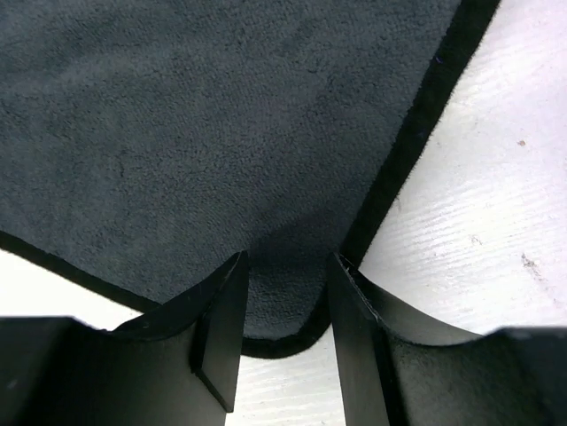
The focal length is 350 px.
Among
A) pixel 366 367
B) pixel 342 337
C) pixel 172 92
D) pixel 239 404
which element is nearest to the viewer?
pixel 366 367

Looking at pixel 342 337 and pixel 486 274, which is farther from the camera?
pixel 486 274

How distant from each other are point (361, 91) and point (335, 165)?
28 mm

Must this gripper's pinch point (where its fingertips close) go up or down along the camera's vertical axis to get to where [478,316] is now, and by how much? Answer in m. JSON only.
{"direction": "down", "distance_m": 0.024}

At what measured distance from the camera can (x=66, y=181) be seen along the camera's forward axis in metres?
0.16

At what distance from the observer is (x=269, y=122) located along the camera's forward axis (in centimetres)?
13.5

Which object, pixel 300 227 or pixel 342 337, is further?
pixel 300 227

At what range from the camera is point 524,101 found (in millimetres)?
124

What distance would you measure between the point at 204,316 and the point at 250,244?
0.07m

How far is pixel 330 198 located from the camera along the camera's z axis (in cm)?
13.9

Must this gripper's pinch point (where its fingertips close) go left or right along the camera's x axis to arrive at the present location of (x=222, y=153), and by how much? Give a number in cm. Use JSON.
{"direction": "left", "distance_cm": 2.6}

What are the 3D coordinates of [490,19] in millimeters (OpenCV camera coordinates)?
(67, -67, 116)

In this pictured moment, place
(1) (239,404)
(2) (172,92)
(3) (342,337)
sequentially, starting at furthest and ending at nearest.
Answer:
(1) (239,404)
(2) (172,92)
(3) (342,337)

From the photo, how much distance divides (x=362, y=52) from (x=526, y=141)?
2.72 inches

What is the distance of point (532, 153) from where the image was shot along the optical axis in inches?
5.04

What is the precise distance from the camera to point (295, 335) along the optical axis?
0.16 metres

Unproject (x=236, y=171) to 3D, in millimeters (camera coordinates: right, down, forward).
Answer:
(-22, -19, 143)

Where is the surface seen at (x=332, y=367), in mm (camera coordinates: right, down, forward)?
(20, 72, 168)

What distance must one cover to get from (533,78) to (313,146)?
0.266 ft

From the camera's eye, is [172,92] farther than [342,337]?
Yes

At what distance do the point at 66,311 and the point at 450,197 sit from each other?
19.9 centimetres

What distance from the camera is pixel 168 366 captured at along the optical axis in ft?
0.18

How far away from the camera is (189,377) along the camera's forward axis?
0.209 ft

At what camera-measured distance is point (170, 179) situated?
0.491 feet

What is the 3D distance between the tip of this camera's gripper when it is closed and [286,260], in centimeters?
0.4

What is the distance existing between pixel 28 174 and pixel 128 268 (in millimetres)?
64

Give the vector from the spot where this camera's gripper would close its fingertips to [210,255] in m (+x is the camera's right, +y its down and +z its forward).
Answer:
(-0.035, -0.001, 0.008)
